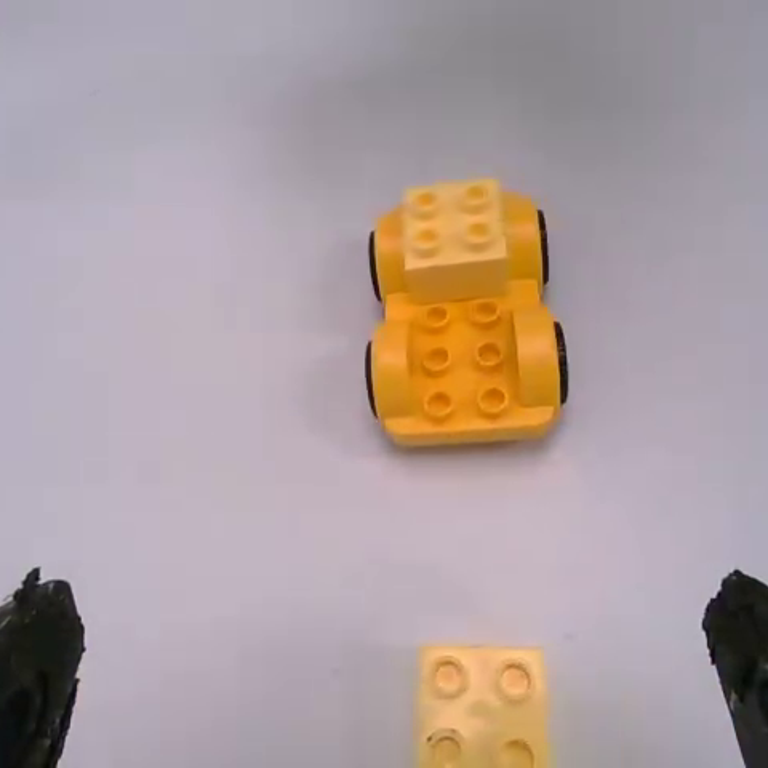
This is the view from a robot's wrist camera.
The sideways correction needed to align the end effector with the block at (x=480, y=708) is 2.4 cm to the right.
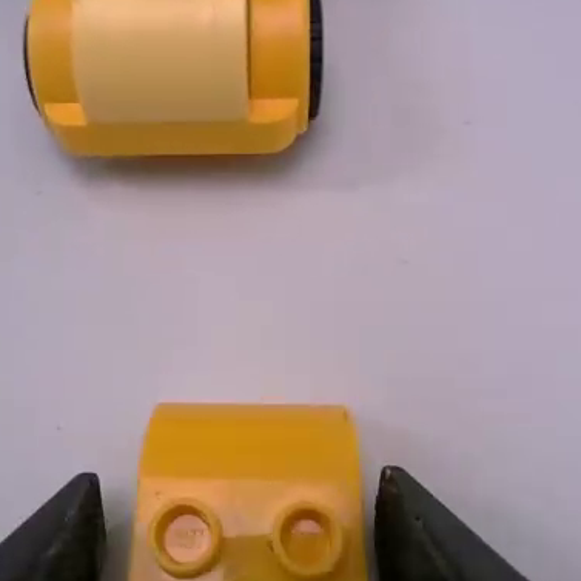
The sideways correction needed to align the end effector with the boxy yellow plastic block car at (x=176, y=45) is 1.2 cm to the left.
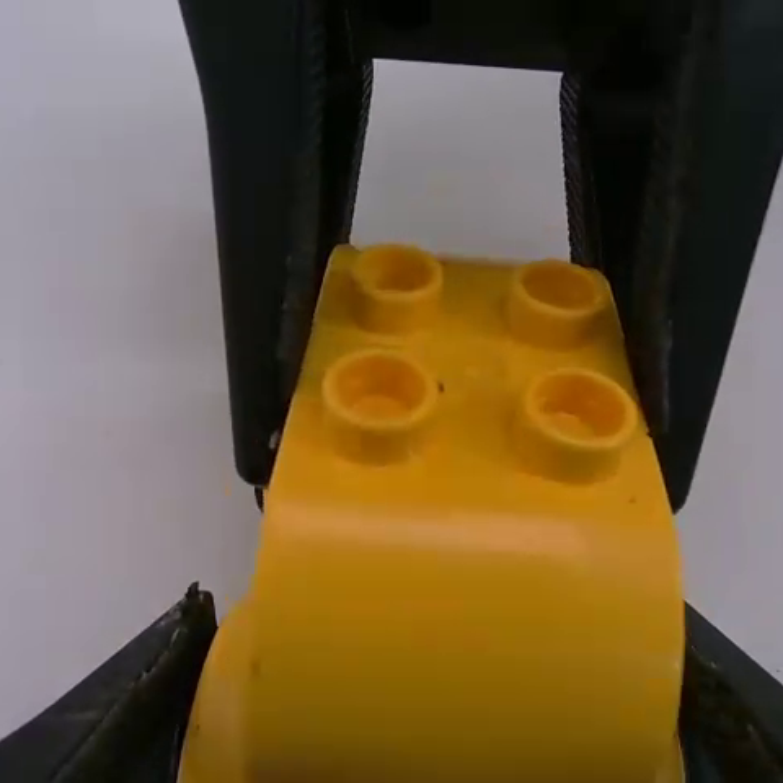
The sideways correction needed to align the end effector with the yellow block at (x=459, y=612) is 0.4 cm to the right.
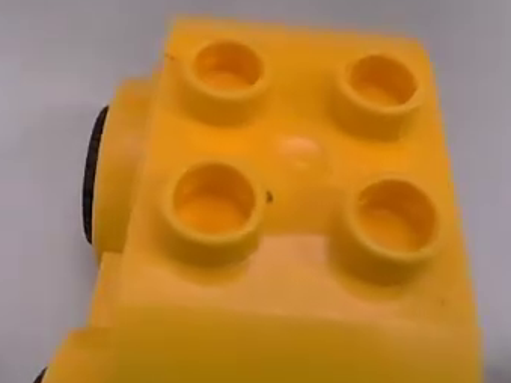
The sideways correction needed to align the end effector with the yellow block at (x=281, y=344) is 0.5 cm to the right.
